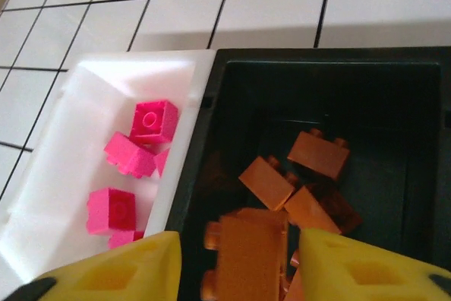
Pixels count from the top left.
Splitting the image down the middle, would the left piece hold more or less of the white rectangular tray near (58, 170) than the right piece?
more
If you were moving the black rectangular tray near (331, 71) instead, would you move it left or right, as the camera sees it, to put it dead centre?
left
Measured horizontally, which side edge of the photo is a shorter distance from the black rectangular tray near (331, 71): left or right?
right
